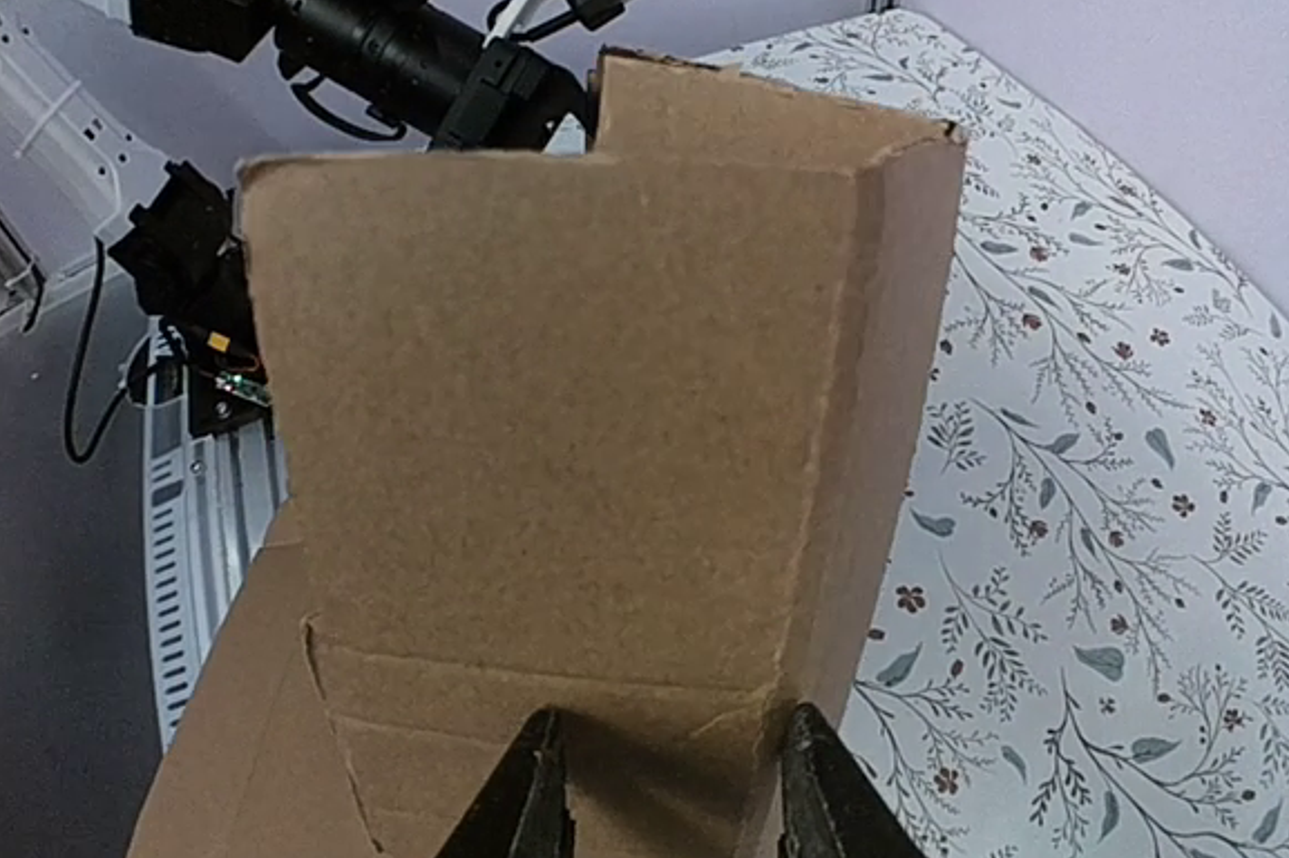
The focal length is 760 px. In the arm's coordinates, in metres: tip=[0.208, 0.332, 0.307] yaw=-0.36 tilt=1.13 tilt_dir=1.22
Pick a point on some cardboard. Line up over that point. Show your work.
Cardboard: at (602, 394)
Where the gripper would land: (671, 738)
Gap right in the picture ≈ -0.006 m
Gap up in the picture ≈ 0.024 m
Picture right, in the arm's axes = (cos(yaw), sin(yaw)) = (cos(-0.36), sin(-0.36)) = (0.936, -0.352)
Picture up, in the arm's axes = (-sin(yaw), cos(yaw)) = (0.352, 0.936)
Move = gap right × picture right + gap up × picture up = -0.006 × (0.936, -0.352) + 0.024 × (0.352, 0.936) = (0.003, 0.025) m
Goal = tip + move = (0.208, 0.332) + (0.003, 0.025) = (0.211, 0.357) m
Distance to move = √(0.003² + 0.025²) = 0.025 m
Lined up already (within 0.02 m)? 0.025 ≥ 0.02, so no
